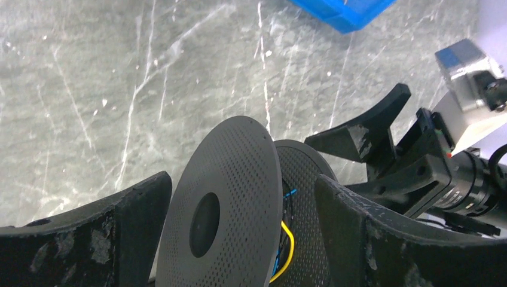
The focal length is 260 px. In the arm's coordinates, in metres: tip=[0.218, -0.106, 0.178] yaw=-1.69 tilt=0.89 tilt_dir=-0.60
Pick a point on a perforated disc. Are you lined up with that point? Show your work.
Perforated disc: at (231, 176)
Spot straight below the gripper: (174, 143)
Error right in the image ≈ 0.008 m
Error up in the image ≈ -0.009 m
Image right, in the arm's axes = (cos(yaw), sin(yaw)) = (cos(-1.69), sin(-1.69)) = (-0.119, -0.993)
Image up, in the arm's axes = (-sin(yaw), cos(yaw)) = (0.993, -0.119)
Move = error right × image right + error up × image up = 0.008 × (-0.119, -0.993) + (-0.009) × (0.993, -0.119) = (-0.010, -0.007) m
Target = tip + move = (0.218, -0.106) + (-0.010, -0.007) = (0.208, -0.113) m
Distance to move = √((-0.010)² + (-0.007)²) = 0.012 m
Lined up (within 0.02 m)? 0.012 < 0.02, so yes
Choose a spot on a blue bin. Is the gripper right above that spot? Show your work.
Blue bin: at (347, 14)
Spot straight below the gripper: (174, 143)
Error right in the image ≈ 0.206 m
Error up in the image ≈ 0.160 m
Image right, in the arm's axes = (cos(yaw), sin(yaw)) = (cos(-1.69), sin(-1.69)) = (-0.119, -0.993)
Image up, in the arm's axes = (-sin(yaw), cos(yaw)) = (0.993, -0.119)
Move = error right × image right + error up × image up = 0.206 × (-0.119, -0.993) + 0.160 × (0.993, -0.119) = (0.134, -0.224) m
Target = tip + move = (0.218, -0.106) + (0.134, -0.224) = (0.352, -0.330) m
Distance to move = √(0.134² + (-0.224)²) = 0.261 m
Lined up (within 0.02 m)? 0.261 ≥ 0.02, so no
